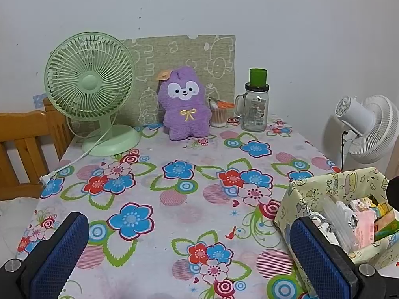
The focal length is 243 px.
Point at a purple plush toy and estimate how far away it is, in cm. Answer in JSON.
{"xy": [186, 105], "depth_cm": 68.2}
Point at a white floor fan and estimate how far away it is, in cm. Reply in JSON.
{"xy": [369, 128], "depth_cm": 74.5}
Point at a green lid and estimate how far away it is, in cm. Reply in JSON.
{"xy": [258, 78], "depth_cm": 66.6}
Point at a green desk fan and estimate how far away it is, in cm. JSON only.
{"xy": [91, 91], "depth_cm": 50.8}
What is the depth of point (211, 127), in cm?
77.2
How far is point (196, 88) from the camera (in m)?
0.706
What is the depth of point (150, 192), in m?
0.492
